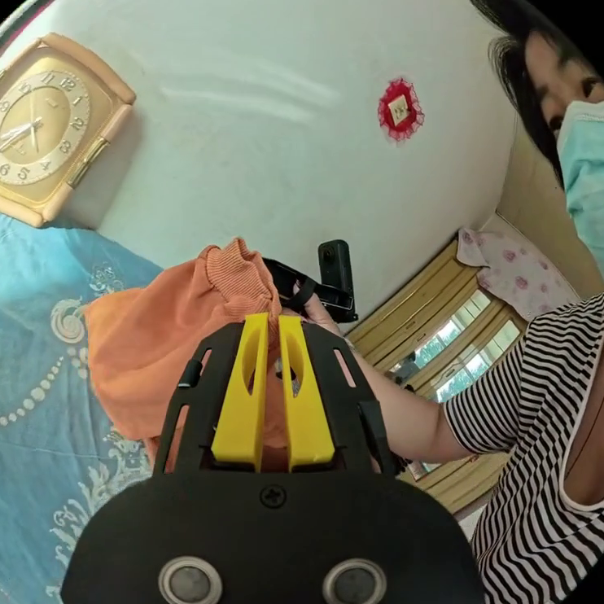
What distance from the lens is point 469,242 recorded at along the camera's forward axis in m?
1.955

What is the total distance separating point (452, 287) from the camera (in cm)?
197.1

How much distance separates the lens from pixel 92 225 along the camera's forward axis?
507mm

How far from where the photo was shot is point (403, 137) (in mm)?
927

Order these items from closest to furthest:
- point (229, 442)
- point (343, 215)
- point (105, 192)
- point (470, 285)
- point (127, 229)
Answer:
1. point (229, 442)
2. point (105, 192)
3. point (127, 229)
4. point (343, 215)
5. point (470, 285)

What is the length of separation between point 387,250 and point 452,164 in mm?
807

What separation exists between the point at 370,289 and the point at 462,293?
3.205 feet

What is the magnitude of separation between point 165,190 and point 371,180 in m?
0.922

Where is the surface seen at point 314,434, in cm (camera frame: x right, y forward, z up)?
(0.5, 6.5, -4.2)

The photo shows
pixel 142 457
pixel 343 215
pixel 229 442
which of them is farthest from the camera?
pixel 343 215

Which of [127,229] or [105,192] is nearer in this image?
[105,192]

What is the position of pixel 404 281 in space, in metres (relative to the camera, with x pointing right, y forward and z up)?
(1.013, 2.146, 0.216)

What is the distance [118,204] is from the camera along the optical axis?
529 mm

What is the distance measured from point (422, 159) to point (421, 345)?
1578mm

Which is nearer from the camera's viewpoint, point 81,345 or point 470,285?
point 81,345

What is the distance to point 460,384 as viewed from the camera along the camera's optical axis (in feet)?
5.952

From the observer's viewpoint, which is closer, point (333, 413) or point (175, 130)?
point (333, 413)

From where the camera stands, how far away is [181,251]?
78.2 centimetres

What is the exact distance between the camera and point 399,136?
2.985ft

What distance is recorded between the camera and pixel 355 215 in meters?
1.160

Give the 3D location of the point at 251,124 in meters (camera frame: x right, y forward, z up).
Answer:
(-0.139, 0.597, 0.570)

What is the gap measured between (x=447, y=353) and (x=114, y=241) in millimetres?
2485

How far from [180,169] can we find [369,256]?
1.249m
